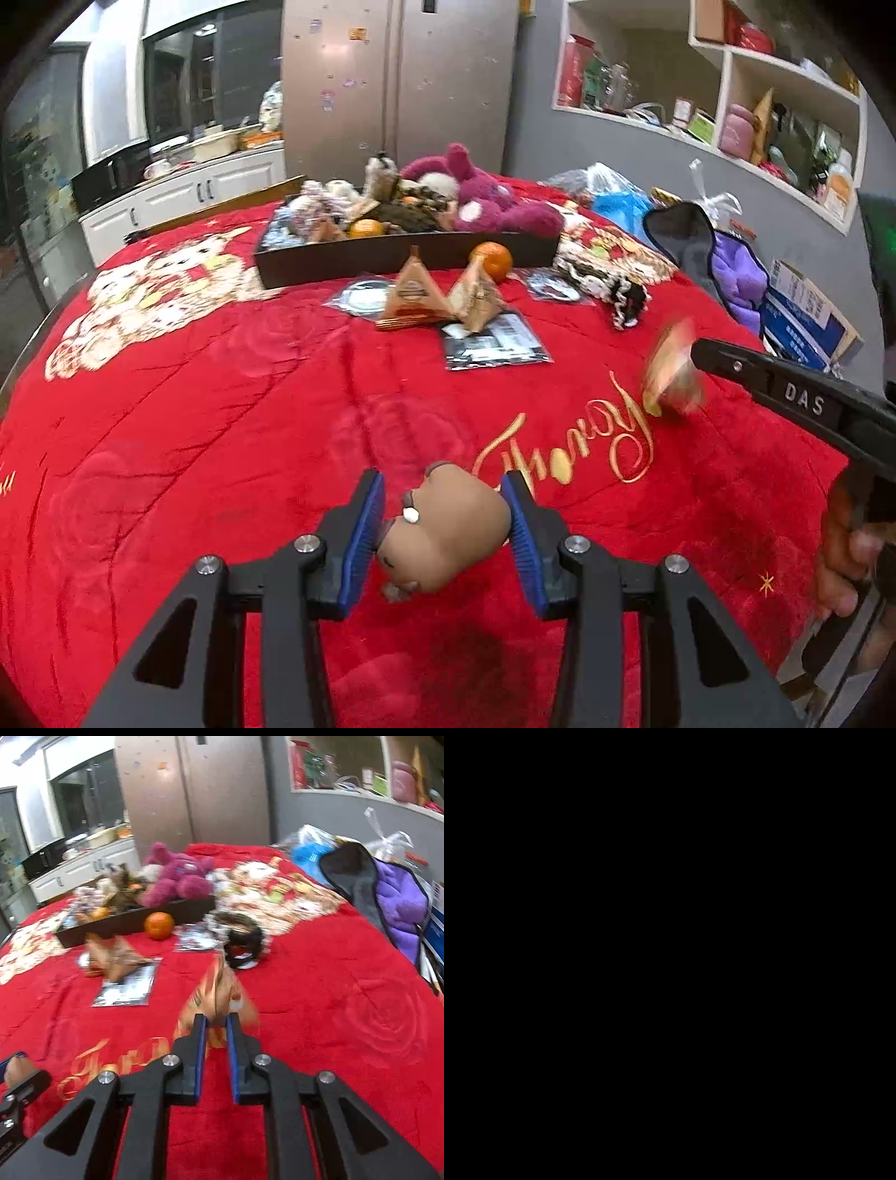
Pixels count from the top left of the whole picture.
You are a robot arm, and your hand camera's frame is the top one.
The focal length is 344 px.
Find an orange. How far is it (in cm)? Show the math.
Pixel: (493, 261)
Edges: (477, 245), (509, 272)
Size in the image = √((509 - 477)² + (272 - 245)²) = 42 px
Real size ≈ 3.8 cm
Depth = focal length × real size / size in the image = 344 × 3.8 / 42 = 31.1 cm
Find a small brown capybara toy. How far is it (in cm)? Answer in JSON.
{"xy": [449, 533], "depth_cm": 8.7}
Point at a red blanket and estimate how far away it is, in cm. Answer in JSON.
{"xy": [224, 426], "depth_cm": 17.8}
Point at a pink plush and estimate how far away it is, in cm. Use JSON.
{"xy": [482, 196], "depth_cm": 33.9}
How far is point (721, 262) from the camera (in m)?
0.387
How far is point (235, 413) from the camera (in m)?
0.185
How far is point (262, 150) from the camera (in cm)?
120.2
